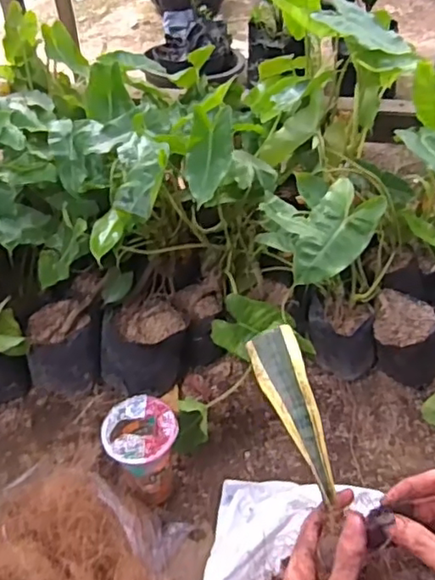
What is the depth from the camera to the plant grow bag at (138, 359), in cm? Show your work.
Opposite edges: (118, 310), (118, 391)
Actual size across the line of sight ≈ 12.9 cm
Size in pixels = 391 - 310 = 81 px
Focal length ≈ 600 px
Distance from the camera = focal length · actual size / size in pixels = 600 · 12.9 / 81 = 95.6 cm
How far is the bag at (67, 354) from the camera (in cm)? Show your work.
Opposite edges: (64, 299), (64, 395)
Actual size across the line of sight ≈ 15.3 cm
Size in pixels = 395 - 299 = 96 px
Distance from the camera = focal length · actual size / size in pixels = 600 · 15.3 / 96 = 95.6 cm
